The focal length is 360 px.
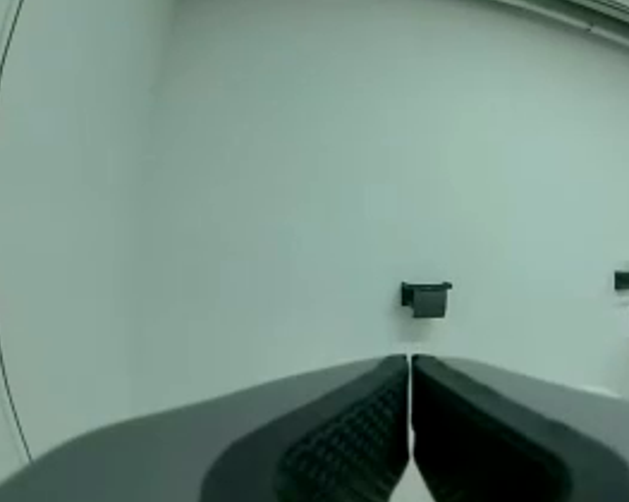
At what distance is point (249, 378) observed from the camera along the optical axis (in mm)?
1405

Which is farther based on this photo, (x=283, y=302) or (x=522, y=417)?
(x=283, y=302)

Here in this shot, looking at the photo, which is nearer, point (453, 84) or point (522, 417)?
point (522, 417)

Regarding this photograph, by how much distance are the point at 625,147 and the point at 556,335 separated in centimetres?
112.8

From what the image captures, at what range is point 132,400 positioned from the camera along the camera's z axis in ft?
4.588

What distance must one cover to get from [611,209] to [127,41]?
7.416 feet

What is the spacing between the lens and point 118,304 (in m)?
1.314

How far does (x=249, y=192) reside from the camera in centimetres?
141.4

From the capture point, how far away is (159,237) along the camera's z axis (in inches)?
55.50

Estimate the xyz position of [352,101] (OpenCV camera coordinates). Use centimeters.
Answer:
(14.4, -62.7, 142.1)

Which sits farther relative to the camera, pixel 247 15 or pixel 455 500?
pixel 247 15

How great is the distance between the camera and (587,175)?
4.651 ft

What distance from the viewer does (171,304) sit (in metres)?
1.406

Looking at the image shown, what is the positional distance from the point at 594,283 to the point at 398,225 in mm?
1037

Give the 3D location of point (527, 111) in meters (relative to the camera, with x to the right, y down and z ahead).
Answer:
(1.009, -0.659, 1.423)

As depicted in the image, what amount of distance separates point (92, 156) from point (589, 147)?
2131mm

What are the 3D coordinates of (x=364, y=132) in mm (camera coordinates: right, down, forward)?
(196, -488, 1418)

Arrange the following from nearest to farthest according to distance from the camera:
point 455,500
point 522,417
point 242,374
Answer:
point 522,417 → point 455,500 → point 242,374

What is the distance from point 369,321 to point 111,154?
1100 millimetres

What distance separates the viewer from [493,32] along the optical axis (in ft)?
4.686

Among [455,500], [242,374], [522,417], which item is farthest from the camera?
[242,374]

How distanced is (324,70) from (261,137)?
398 millimetres

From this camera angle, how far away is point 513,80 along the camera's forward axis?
1424 mm
